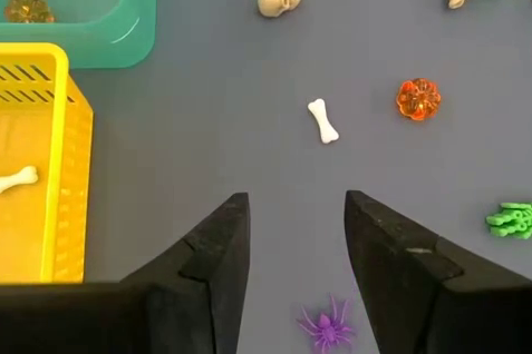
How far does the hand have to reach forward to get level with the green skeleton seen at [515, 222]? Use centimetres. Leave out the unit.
7
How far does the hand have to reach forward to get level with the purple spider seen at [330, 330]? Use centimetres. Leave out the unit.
5
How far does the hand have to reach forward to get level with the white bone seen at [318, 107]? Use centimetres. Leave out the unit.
11
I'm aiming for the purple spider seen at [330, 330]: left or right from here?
right
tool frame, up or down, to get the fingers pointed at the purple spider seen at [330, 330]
down
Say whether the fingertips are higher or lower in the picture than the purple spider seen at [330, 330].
Higher
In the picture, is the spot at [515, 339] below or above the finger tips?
Below
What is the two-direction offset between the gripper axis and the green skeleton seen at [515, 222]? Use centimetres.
right 13; down 5
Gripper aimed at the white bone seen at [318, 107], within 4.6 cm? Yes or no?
Yes
